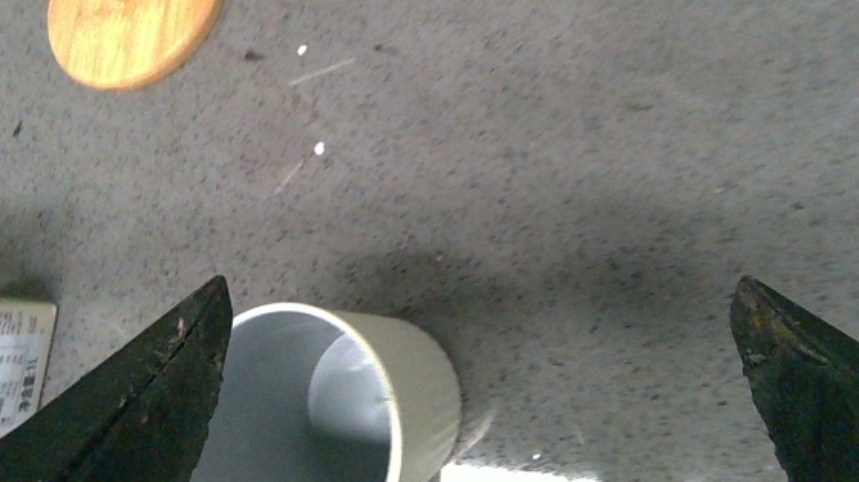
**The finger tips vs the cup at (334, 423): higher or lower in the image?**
higher

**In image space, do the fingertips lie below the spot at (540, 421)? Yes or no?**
no

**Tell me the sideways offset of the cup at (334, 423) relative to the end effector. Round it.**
0.05 meters left

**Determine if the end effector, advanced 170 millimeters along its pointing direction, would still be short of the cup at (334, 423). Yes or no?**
no

